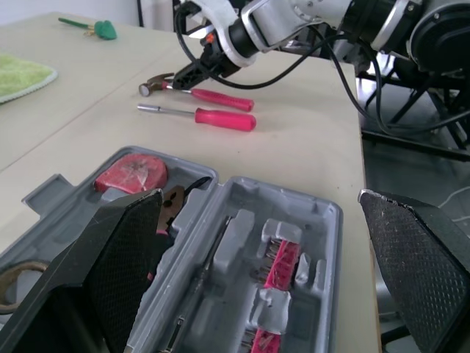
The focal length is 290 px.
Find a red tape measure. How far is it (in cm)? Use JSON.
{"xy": [131, 171], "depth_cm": 28.2}
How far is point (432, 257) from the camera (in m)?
0.065
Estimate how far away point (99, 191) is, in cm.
27.5
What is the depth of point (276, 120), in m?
0.425
